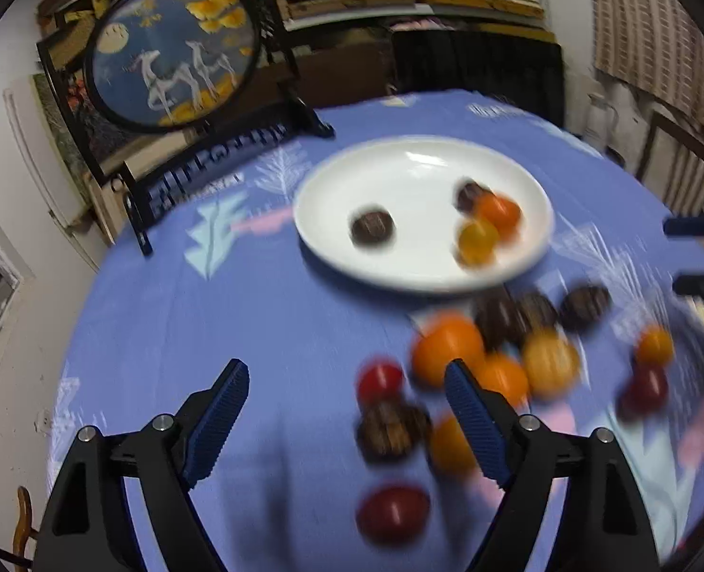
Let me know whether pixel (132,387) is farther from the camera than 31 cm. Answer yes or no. no
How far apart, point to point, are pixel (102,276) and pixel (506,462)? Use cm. The distance is about 53.4 cm.
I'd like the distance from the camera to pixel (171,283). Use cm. Somewhere near 29.7 cm.
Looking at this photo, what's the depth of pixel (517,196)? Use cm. Around 27.3 cm.
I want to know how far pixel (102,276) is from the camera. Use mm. Somewhere near 346 mm.
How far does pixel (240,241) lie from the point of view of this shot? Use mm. About 317 mm from the camera.
